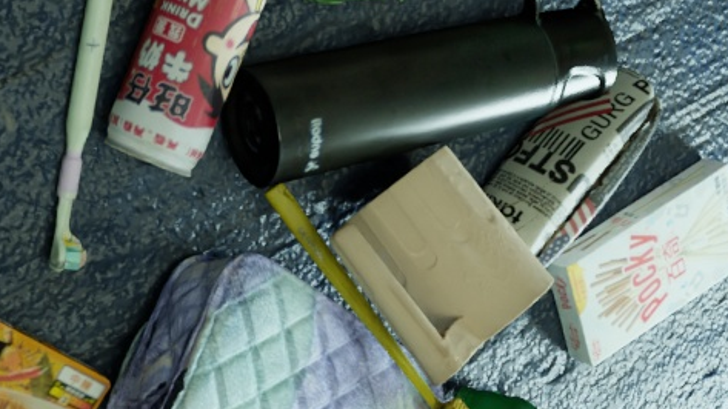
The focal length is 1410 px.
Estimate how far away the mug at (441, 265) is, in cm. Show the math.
Edges: (383, 191), (497, 334)
True size ~ 10.6 cm
Size in pixels = sqrt((497 - 383)**2 + (334 - 191)**2) = 183 px
Depth = focal length * true size / size in pixels = 1410 * 10.6 / 183 = 81.7 cm
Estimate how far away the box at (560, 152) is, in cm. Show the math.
Edges: (646, 77), (519, 238)
True size ~ 13.2 cm
Size in pixels = sqrt((646 - 519)**2 + (238 - 77)**2) = 205 px
Depth = focal length * true size / size in pixels = 1410 * 13.2 / 205 = 90.8 cm
